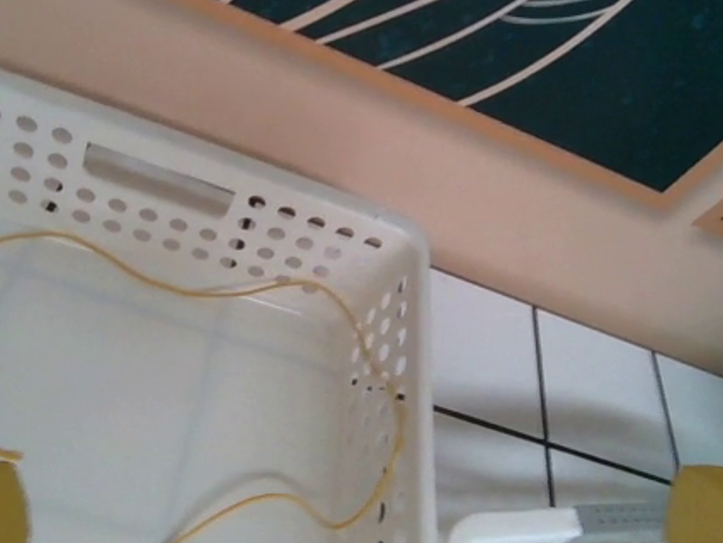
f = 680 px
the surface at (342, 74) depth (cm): 34
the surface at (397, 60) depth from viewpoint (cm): 33
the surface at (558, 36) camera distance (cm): 31
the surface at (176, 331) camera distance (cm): 33
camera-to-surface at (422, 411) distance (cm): 27
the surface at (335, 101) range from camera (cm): 35
